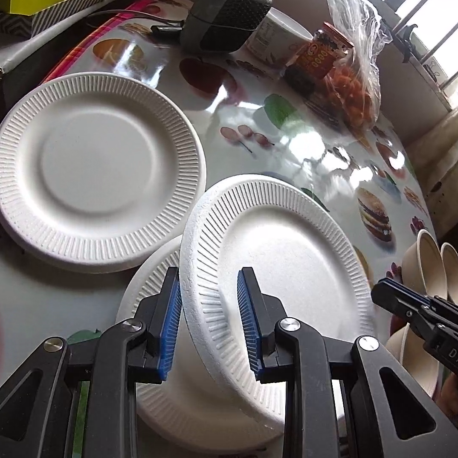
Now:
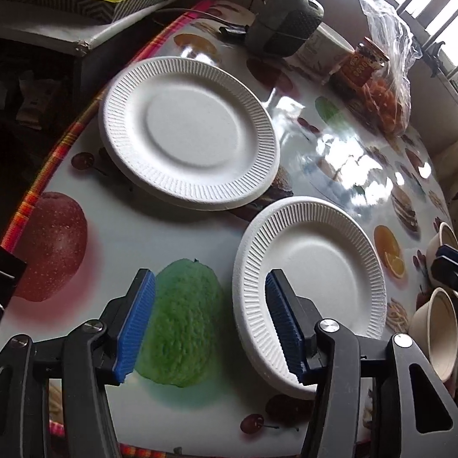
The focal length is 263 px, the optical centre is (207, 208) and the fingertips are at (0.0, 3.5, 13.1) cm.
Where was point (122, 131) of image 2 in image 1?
[11, 183]
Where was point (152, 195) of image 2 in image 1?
[42, 260]
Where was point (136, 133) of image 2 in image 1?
[27, 182]
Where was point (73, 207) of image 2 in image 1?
out of view
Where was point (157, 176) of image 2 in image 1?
[48, 236]
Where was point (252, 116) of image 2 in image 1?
[172, 136]
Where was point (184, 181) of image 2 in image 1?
[81, 237]
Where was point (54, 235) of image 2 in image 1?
out of view
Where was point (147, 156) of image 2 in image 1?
[39, 211]
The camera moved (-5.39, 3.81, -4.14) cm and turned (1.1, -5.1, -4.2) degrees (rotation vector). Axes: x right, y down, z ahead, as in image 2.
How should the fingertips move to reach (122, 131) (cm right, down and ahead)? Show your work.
Same point in image 1: (11, 183)
Lens distortion: too large to triangulate
Estimated depth ≈ 20.1 cm
Right of the camera ≈ -7.0 cm
Down from the camera ≈ -6.3 cm
From the fingertips = (right, down, depth) - fingertips = (-7.0, -6.3, 20.1) - (0.0, 3.5, 13.1) = (-7.0, -9.8, 7.0) cm
Is that point where the fingertips would close? no
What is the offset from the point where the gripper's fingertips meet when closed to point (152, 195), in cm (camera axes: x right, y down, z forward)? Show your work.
Same point in image 1: (42, 260)
Lens distortion: too large to triangulate
Estimated depth ≈ 19.1 cm
Right of the camera = (x - centre x) · depth / focal length = (152 - 207) · 19.1 / 263 = -4.0 cm
Down from the camera = (y - centre y) · depth / focal length = (195 - 208) · 19.1 / 263 = -0.9 cm
From the fingertips = (right, down, depth) - fingertips = (-4.0, -0.9, 19.1) - (0.0, 3.5, 13.1) = (-4.0, -4.4, 6.0) cm
Is that point where the fingertips would close? no
